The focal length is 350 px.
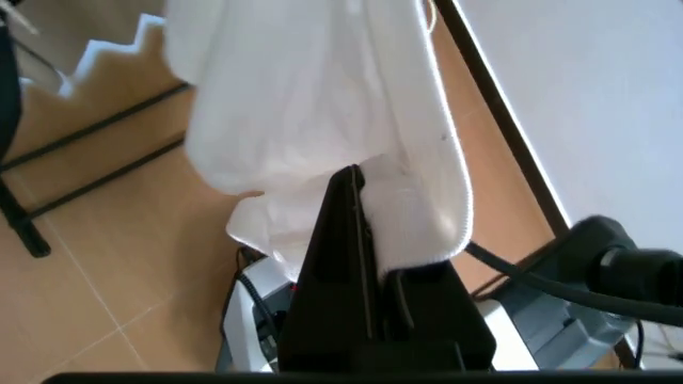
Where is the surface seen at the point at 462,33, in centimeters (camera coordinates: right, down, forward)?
(53.9, -69.4, 150.4)

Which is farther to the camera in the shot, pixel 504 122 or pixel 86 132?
pixel 504 122

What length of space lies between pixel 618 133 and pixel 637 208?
302 mm

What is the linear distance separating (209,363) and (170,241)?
1.440 feet

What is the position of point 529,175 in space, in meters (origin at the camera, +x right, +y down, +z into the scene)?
(0.870, -0.082, 1.579)

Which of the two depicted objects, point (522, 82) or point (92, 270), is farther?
point (522, 82)

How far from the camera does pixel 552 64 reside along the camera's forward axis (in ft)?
4.095

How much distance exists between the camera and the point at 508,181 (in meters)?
1.599

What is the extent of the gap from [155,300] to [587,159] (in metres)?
1.644

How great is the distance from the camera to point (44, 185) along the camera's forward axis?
3.616 feet

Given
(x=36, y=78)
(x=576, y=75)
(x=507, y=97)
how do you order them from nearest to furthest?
(x=36, y=78) < (x=576, y=75) < (x=507, y=97)

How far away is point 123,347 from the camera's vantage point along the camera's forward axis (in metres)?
1.135

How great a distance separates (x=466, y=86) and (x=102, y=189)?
4.898 feet

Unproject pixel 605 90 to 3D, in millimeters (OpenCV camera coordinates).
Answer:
(883, -342, 1140)

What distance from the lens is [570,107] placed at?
1270 millimetres

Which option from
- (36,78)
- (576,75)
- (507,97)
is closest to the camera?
(36,78)

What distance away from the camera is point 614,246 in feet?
1.490

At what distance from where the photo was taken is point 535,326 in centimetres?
41.7

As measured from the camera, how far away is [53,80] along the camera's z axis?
1.058 metres

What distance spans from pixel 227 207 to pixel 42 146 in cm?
60.2

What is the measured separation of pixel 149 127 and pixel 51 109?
0.291 m

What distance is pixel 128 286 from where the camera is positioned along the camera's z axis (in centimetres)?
115.1

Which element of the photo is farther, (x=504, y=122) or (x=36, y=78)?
(x=504, y=122)
